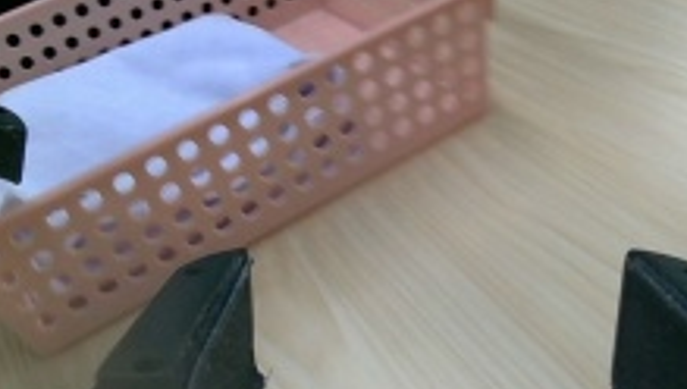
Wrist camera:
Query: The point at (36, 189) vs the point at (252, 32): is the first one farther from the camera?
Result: No.
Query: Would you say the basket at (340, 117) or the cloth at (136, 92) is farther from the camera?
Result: The cloth.
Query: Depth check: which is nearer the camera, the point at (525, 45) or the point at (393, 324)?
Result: The point at (393, 324).
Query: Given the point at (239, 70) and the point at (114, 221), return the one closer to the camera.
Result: The point at (114, 221).
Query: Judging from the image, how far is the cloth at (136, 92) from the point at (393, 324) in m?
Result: About 0.218 m.
